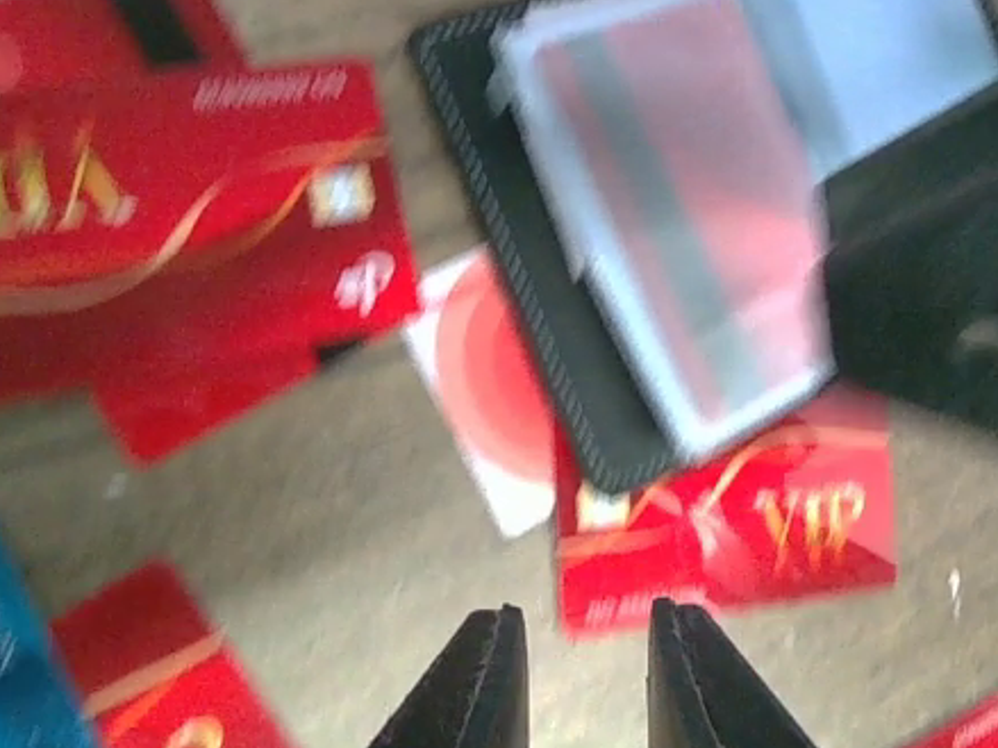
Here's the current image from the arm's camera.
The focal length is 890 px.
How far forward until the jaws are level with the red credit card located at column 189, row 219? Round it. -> Approximately 0.08 meters
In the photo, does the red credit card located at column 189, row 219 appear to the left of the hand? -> Yes
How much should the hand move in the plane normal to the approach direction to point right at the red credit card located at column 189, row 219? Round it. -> Left 0.07 meters, then up 0.02 meters
